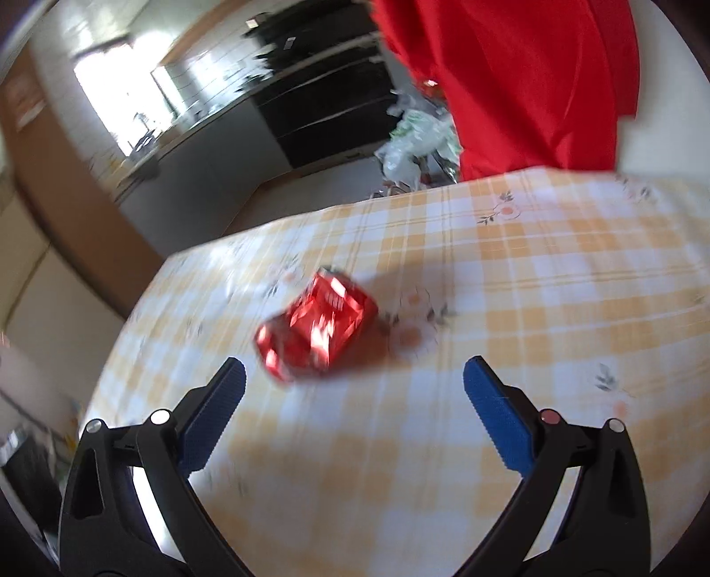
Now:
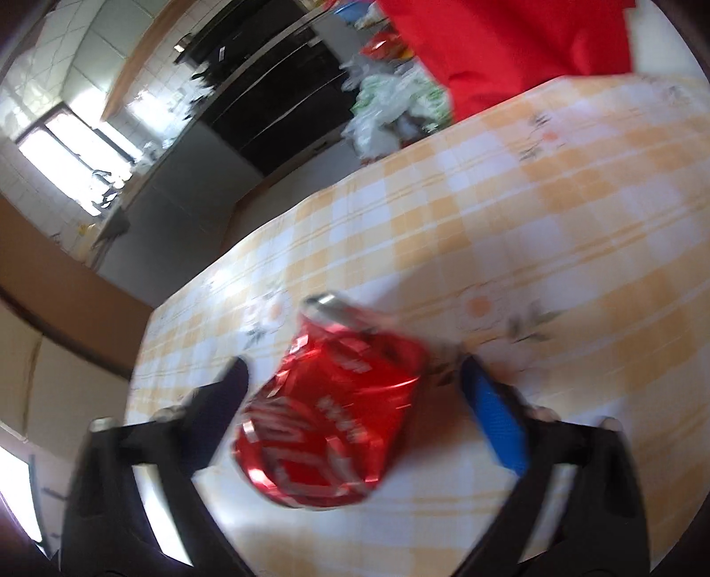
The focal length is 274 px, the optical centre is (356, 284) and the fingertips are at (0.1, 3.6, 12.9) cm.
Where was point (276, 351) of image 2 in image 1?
[285, 301]
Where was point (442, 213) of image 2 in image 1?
[415, 243]
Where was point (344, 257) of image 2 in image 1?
[347, 254]
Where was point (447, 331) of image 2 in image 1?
[392, 308]
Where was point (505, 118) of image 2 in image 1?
[486, 189]
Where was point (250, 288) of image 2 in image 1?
[274, 258]
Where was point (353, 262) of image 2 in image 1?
[352, 259]
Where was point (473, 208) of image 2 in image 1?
[435, 245]
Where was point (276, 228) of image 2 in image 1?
[303, 221]
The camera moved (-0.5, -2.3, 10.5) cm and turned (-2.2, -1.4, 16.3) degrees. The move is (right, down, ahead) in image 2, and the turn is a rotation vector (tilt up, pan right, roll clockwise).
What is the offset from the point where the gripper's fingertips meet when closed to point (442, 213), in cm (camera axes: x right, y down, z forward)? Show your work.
In image 1: (415, 243)
Lens distortion: too large to triangulate
Estimated depth ≈ 17.3 cm
Right of the camera ≈ 5.8 cm
Down from the camera ≈ -4.8 cm
Offset = (right, down, depth) − fingertips = (5.8, -4.8, 17.3) − (0.1, 3.6, 12.9) = (5.7, -8.4, 4.4) cm
Would closing now pinch that exact spot? no
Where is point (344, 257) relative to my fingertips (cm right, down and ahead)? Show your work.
In image 1: (347, 254)
Lens distortion: small
Corrected for the turn = (347, 254) rotated by (2.2, 1.4, -16.3) degrees = (344, 246)
Parallax in y = 246 − 257 = -11 px
Pixels from centre = 246 − 284 = -38 px
Depth = (focal length × move down − pixels from centre × move ahead) ÷ parallax = (274 × (-2.3) − (-38) × 10.5) ÷ (-11) = (-630.2 − (-399)) ÷ (-11) = -231.2 ÷ (-11) = 21.0 cm
Right of the camera = (x − centre x) × depth ÷ focal length = (344 − 356) × 21.0 ÷ 274 = -0.9 cm
Down from the camera = (y − centre y) × depth ÷ focal length = (257 − 284) × 21.0 ÷ 274 = -2.1 cm
Offset = (right, down, depth) − fingertips = (-0.9, -2.1, 21.0) − (0.1, 3.6, 12.9) = (-1.0, -5.7, 8.1) cm
Would closing now pinch that exact spot? no
